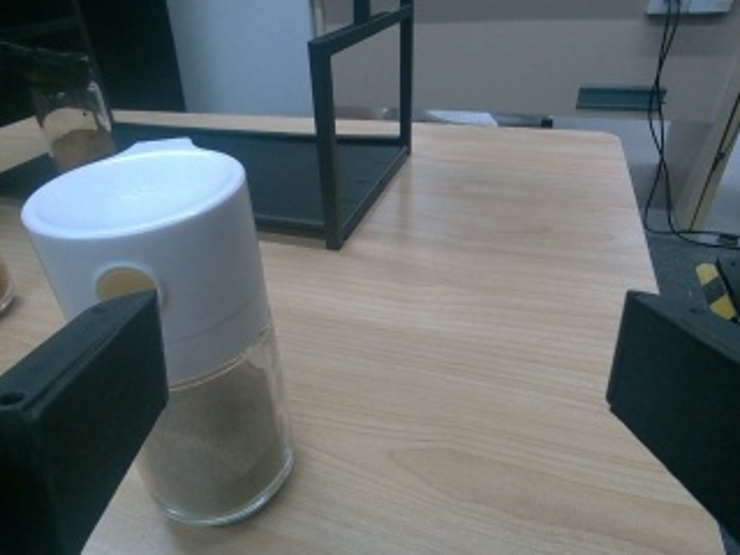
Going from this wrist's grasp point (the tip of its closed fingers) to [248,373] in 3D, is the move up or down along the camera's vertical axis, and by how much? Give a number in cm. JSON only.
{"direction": "down", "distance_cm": 2.7}

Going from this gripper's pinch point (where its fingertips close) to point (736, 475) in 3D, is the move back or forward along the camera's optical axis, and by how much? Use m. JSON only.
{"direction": "back", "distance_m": 0.039}

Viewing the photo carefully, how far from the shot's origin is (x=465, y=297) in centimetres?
34.2

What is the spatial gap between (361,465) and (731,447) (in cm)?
18.0

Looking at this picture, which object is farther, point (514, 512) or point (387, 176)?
point (387, 176)

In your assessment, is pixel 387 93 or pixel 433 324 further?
pixel 387 93

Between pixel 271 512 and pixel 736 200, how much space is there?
186.0 centimetres

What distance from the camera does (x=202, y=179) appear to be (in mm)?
150

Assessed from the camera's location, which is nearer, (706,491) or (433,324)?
(706,491)

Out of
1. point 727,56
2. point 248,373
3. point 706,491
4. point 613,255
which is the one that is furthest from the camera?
point 727,56

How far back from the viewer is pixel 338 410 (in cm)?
26.1

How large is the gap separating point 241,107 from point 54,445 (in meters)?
1.89

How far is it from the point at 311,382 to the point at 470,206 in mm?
250

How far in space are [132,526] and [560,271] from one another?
1.003 feet

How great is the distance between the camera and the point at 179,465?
0.600 ft

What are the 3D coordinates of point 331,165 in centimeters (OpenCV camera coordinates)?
(-2.9, -8.2, 36.9)

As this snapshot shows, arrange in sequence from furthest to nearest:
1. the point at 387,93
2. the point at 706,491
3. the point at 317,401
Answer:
the point at 387,93, the point at 317,401, the point at 706,491

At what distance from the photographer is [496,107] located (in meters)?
1.67

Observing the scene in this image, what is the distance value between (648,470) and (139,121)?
2.579 ft

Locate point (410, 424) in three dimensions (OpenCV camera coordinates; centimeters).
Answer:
(2.0, 7.4, 25.3)

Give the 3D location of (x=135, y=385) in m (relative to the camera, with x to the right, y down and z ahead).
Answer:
(-0.039, 0.018, 0.080)

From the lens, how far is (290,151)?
1.852ft

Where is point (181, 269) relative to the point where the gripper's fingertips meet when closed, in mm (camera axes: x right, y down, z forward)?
(-55, -9, 24)

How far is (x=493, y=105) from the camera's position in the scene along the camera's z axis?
65.50 inches

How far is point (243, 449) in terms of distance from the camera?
0.19 meters

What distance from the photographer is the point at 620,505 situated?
21.6cm

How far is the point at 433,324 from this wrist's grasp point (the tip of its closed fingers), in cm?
21.1
